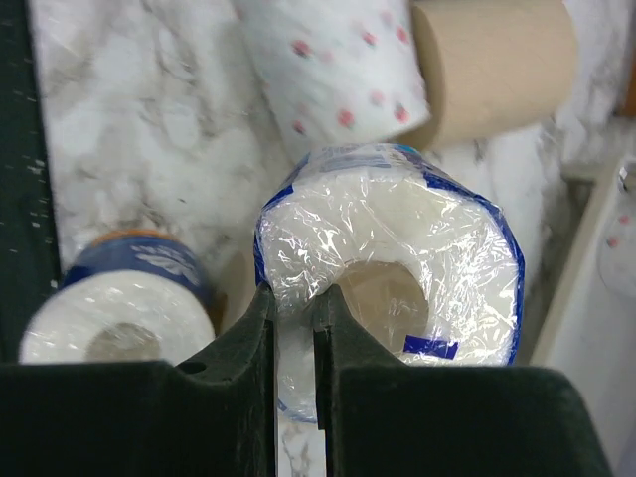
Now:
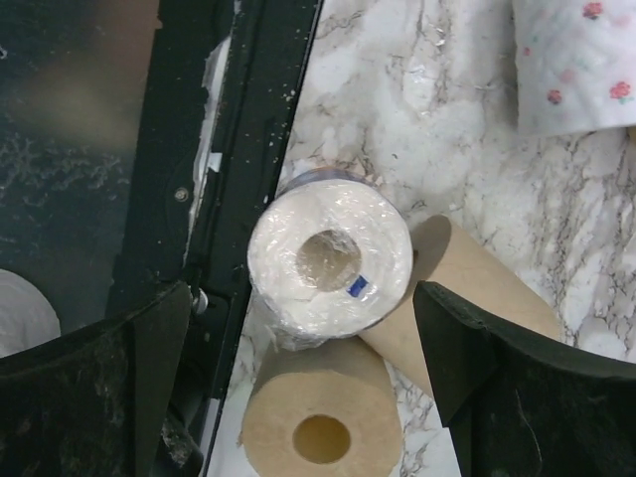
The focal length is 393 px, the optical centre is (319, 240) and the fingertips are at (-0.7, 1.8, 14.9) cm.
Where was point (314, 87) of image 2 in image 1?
[64, 152]
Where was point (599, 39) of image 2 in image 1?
[316, 74]
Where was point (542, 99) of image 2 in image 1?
[290, 128]
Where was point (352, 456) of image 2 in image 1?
out of view
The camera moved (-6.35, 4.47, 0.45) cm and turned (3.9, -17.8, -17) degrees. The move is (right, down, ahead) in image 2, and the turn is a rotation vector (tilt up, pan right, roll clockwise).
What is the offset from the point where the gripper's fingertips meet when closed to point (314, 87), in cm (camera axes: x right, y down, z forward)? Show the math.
In image 1: (64, 152)
Lens distortion: small
Corrected for the turn = (64, 152) rotated by (-3.9, 17.8, 17) degrees = (240, 144)
Shift in x = 240 - 314 = -74 px
Pixels from centre = 240 - 319 = -79 px
Depth = (focal length * move right - pixels from centre * move ahead) / shift = (393 * (-6.35) - (-79) * 0.45) / (-74) = (-2495.55 - (-35.55)) / (-74) = -2460 / (-74) = 33.2 cm
Right of the camera = (x - centre x) * depth / focal length = (314 - 319) * 33.2 / 393 = -0.4 cm
Down from the camera = (y - centre y) * depth / focal length = (87 - 240) * 33.2 / 393 = -12.9 cm
From the fingertips = (right, down, depth) - fingertips = (-0.4, -12.9, 33.2) - (-0.7, 1.8, 14.9) = (0.3, -14.7, 18.3) cm
Between the fingers? no
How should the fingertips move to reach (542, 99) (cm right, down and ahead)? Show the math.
In image 1: (290, 128)
Lens distortion: small
Corrected for the turn = (290, 128) rotated by (-3.9, 17.8, 17) degrees = (443, 167)
Shift in x = 443 - 542 = -99 px
Pixels from centre = 443 - 319 = 124 px
Depth = (focal length * move right - pixels from centre * move ahead) / shift = (393 * (-6.35) - 124 * 0.45) / (-99) = (-2495.55 - 55.8) / (-99) = -2551.35 / (-99) = 25.8 cm
Right of the camera: about 14.8 cm
Down from the camera: about -9.4 cm
From the fingertips = (right, down, depth) - fingertips = (14.8, -9.4, 25.8) - (-0.7, 1.8, 14.9) = (15.5, -11.2, 10.9) cm
Between the fingers? no
